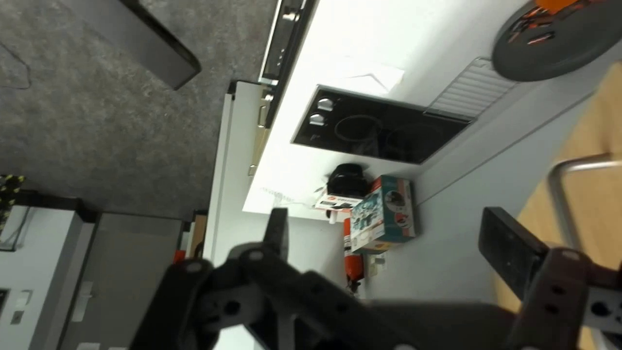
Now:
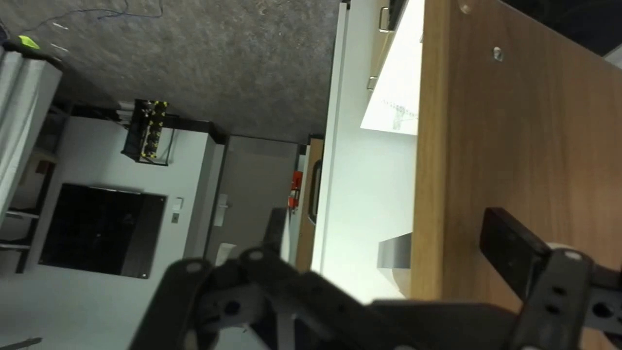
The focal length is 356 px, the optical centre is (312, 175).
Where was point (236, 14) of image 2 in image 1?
[118, 94]
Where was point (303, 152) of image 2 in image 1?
[187, 229]
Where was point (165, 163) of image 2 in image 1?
[11, 248]
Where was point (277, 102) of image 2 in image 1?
[160, 179]
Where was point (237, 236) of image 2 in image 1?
[102, 332]
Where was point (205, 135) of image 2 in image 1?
[70, 213]
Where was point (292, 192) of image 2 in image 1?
hidden
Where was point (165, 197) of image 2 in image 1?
[6, 291]
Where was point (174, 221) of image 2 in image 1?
[15, 322]
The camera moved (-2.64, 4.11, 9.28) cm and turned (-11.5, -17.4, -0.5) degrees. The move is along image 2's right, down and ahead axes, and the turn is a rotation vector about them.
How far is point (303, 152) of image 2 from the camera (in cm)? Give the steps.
In image 1: (187, 229)
Lens distortion: small
Corrected for the turn = (187, 229) rotated by (11.5, 17.4, 0.5) degrees = (301, 155)
Shift in y = 155 - 152 = 3 px, too small to triangulate
Estimated depth ≈ 497.2 cm
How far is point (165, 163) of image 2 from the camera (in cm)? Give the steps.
In image 1: (11, 248)
Lens distortion: small
Corrected for the turn = (11, 248) rotated by (11.5, 17.4, 0.5) degrees = (165, 167)
Shift in y = 167 - 163 = 4 px, too small to triangulate
Estimated depth ≈ 441.4 cm
